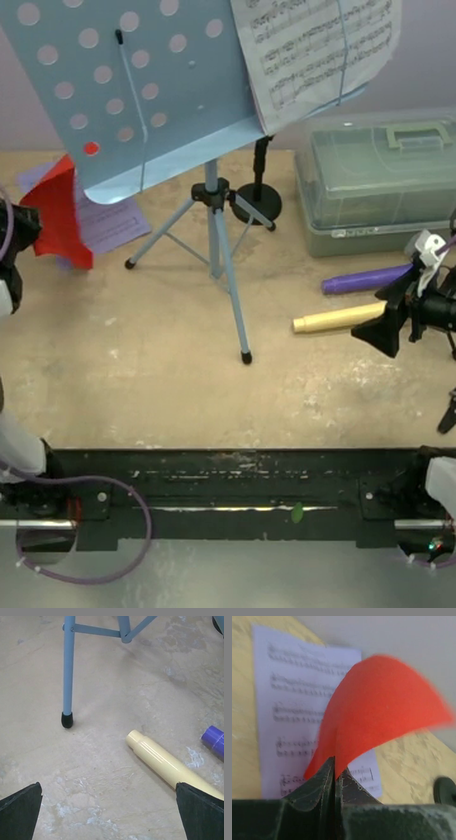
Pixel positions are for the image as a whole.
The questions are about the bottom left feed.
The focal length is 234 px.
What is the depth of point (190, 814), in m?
0.120
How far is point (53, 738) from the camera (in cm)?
38.8
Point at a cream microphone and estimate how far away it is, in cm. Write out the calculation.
Position in the image: (162, 761)
Opposite edges: (169, 784), (183, 764)
Size in pixels = sqrt((183 - 169)^2 + (784 - 764)^2) = 24 px
True size: about 3.2 cm
Depth = focal length * true size / size in pixels = 234 * 3.2 / 24 = 31.2 cm
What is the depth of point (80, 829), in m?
0.319
